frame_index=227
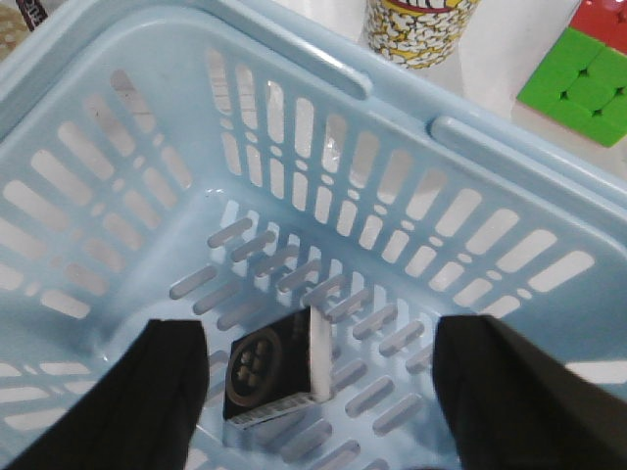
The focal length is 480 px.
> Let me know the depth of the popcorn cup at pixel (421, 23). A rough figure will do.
Around 38 cm
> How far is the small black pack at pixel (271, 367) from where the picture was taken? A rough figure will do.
Around 27 cm
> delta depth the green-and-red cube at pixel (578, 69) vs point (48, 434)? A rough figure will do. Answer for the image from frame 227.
Around 29 cm
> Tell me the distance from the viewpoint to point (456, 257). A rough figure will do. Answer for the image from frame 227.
Around 29 cm
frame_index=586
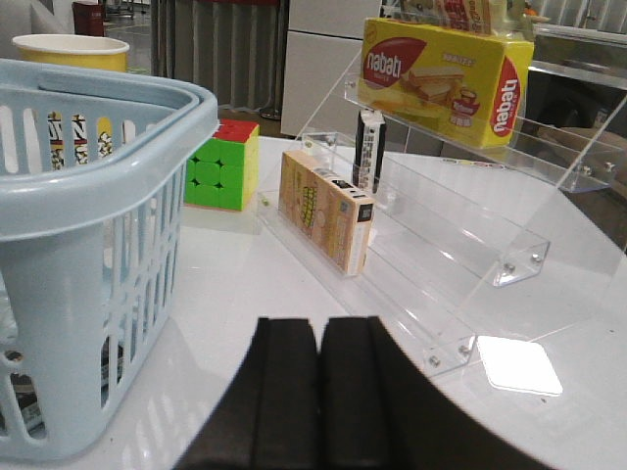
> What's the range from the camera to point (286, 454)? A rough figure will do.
Around 7 cm
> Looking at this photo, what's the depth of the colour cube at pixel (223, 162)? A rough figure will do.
Around 57 cm
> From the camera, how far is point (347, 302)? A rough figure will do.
Around 45 cm
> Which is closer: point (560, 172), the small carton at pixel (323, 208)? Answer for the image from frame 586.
Point (560, 172)
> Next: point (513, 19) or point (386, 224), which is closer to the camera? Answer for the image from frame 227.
Point (386, 224)
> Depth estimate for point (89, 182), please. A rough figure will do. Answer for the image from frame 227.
Around 27 cm
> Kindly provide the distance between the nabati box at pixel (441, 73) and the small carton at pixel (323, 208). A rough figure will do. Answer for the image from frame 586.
Around 17 cm
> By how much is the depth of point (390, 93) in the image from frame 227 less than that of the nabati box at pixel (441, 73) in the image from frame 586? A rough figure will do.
23 cm
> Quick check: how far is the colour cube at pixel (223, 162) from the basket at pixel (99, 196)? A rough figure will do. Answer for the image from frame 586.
Around 39 cm
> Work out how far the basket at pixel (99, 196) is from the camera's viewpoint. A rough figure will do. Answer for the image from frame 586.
Around 19 cm
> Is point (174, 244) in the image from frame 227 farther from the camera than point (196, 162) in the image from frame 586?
No
